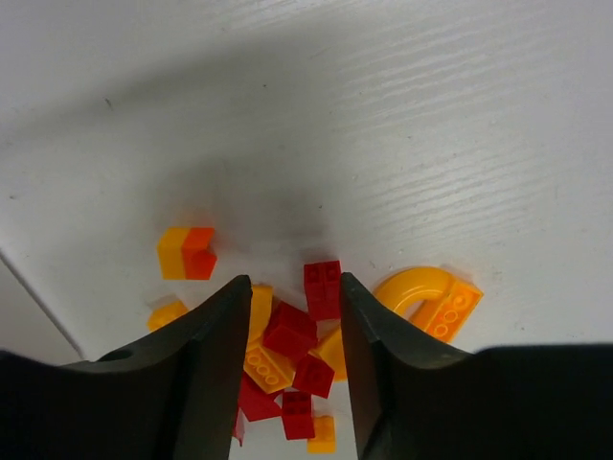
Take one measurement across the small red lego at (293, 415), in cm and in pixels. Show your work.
True span ≈ 1.6 cm
Edge pixels: (281, 416), (312, 414)
Span in the image = √((312 - 281)² + (416 - 414)²) = 31 px
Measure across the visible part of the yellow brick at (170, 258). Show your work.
True span ≈ 2.2 cm
Edge pixels: (169, 279), (174, 227)
Span in the image = √((174 - 169)² + (279 - 227)²) = 52 px
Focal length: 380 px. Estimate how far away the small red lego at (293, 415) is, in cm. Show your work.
Depth = focal length · true span / span in the image = 380 · 1.6 / 31 = 19.6 cm
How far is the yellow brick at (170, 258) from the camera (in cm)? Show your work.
Depth = focal length · true span / span in the image = 380 · 2.2 / 52 = 16.1 cm
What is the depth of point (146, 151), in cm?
14.3
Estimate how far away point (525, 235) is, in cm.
16.3
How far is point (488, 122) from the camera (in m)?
0.14
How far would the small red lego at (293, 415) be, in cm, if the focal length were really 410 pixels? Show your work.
Depth = focal length · true span / span in the image = 410 · 1.6 / 31 = 21.2 cm
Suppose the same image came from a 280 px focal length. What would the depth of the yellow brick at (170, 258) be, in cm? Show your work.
Depth = focal length · true span / span in the image = 280 · 2.2 / 52 = 11.8 cm
